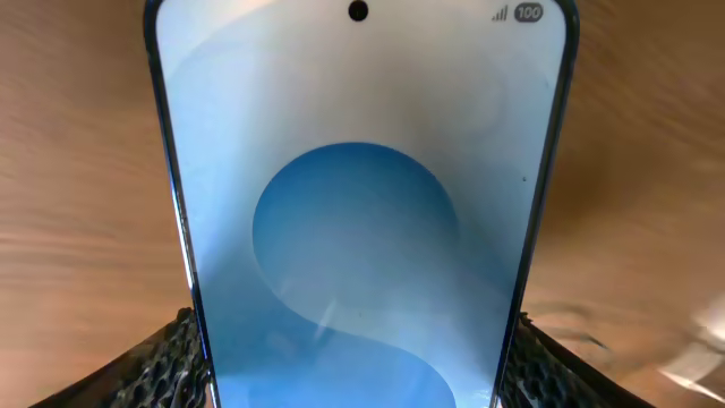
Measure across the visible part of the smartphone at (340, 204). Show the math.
True size ≈ 7.5 cm
Edge pixels: (176, 204), (542, 204)
Size in the image = 542 - 176 = 366 px
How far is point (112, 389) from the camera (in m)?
0.07
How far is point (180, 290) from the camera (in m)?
0.20
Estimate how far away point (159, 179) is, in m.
0.16
